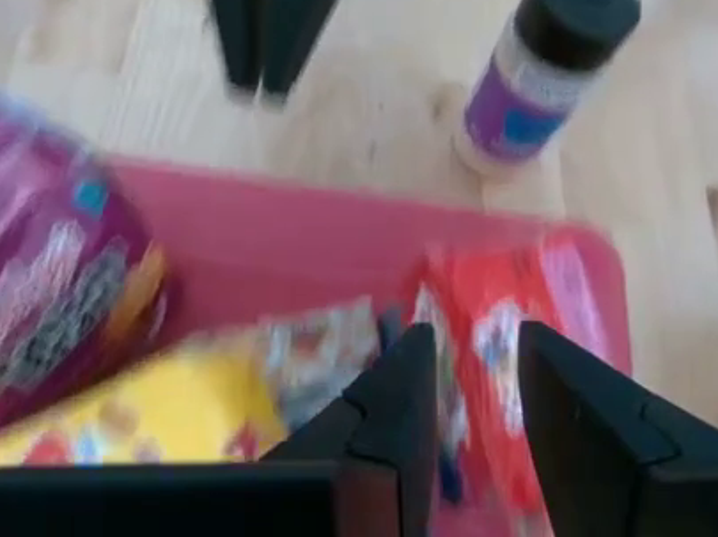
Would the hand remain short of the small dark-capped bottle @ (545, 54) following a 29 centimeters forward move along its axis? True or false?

False

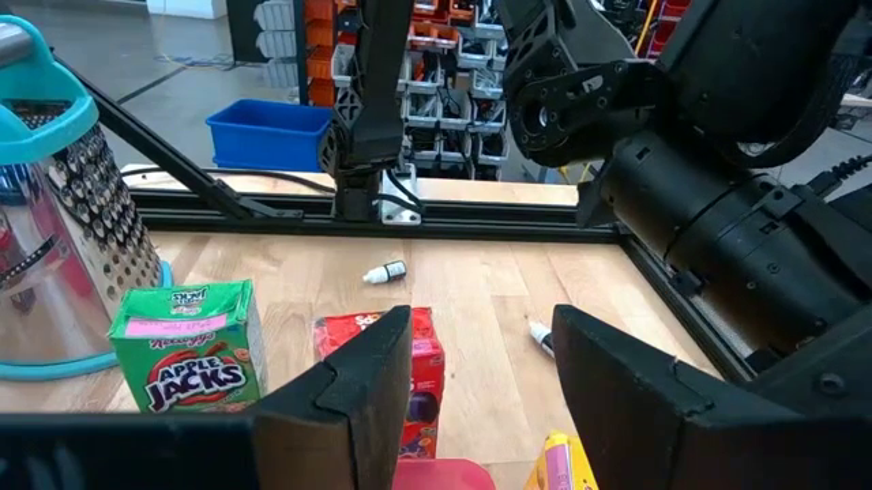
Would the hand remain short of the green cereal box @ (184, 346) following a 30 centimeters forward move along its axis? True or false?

False

